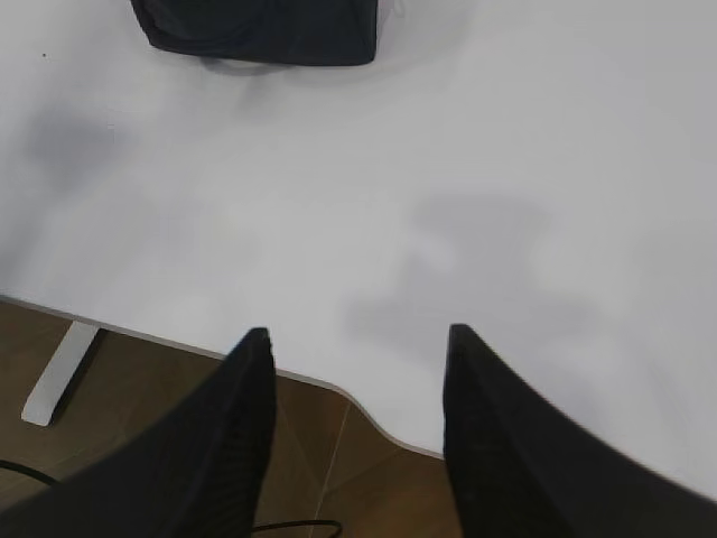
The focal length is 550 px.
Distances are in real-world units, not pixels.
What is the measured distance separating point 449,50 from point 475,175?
0.533 feet

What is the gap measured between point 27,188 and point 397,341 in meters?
0.364

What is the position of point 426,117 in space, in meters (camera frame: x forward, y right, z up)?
(0.521, 0.062, 0.125)

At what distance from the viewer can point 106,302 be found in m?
0.438

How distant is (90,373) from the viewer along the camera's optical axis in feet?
4.064

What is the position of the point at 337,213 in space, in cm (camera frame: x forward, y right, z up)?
(47.0, -2.0, 3.1)

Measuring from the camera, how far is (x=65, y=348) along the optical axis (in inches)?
48.62

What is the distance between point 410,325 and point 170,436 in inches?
13.49

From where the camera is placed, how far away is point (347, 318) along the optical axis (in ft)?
1.372

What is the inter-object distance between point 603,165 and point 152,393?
3.478ft

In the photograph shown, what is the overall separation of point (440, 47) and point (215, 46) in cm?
22.5

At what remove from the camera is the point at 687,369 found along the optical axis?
38.4 cm

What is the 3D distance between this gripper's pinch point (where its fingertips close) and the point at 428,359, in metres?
0.287

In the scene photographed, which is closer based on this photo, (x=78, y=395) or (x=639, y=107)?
(x=639, y=107)

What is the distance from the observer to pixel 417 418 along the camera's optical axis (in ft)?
1.238

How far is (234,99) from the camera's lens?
1.797ft

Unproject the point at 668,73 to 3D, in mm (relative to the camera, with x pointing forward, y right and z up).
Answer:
(531, 294, 168)

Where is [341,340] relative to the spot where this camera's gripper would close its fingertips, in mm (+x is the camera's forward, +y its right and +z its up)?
(289, -14, -42)

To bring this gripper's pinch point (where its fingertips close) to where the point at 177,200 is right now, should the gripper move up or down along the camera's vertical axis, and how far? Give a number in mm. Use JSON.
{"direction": "up", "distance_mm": 69}

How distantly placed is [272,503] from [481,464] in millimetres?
1166

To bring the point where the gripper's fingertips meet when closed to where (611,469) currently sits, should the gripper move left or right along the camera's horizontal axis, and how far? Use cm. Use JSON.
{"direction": "right", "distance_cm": 3.2}

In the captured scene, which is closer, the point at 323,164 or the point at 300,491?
the point at 323,164

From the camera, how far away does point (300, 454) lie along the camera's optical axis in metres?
1.175

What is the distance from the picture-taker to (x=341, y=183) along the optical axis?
0.486 metres

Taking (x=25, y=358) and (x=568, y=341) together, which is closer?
(x=568, y=341)
